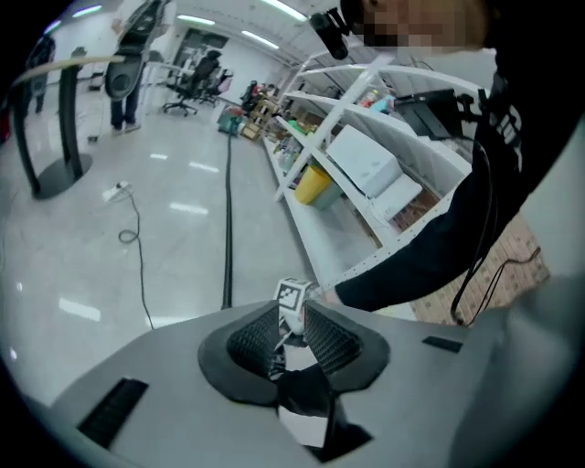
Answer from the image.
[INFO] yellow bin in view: yes
